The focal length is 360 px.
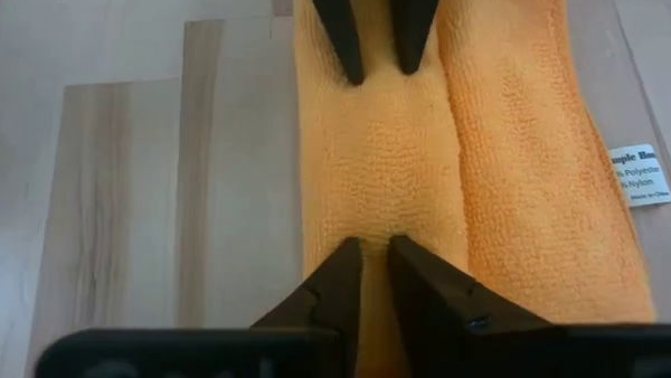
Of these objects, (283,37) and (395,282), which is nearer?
(395,282)

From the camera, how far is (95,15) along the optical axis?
0.424ft

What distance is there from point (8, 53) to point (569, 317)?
0.659ft

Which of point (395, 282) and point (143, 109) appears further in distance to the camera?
point (143, 109)

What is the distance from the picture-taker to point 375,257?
108mm

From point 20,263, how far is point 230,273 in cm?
6.2

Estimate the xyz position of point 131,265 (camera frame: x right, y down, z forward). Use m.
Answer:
(-0.061, 0.023, 0.109)

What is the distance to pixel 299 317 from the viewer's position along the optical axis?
6.1 cm

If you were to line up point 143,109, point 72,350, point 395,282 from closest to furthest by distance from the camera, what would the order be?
point 72,350 < point 395,282 < point 143,109

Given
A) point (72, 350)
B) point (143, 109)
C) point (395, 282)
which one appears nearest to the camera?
point (72, 350)

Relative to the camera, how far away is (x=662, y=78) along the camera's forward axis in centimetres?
12.9

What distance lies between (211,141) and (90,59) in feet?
0.17

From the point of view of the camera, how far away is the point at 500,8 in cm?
13.5

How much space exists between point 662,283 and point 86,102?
0.20 m

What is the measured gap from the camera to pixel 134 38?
0.417 ft

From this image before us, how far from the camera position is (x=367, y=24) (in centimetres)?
13.0

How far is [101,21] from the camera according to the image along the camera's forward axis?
0.421 feet

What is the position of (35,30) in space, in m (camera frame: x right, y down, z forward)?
(-0.104, -0.055, 0.127)

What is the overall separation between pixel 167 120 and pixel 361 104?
64 mm

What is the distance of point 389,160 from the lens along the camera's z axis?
114mm

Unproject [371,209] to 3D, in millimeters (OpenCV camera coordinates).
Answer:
(11, 6, 111)

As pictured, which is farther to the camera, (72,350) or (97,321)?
(97,321)

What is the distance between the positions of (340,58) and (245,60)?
0.111 ft
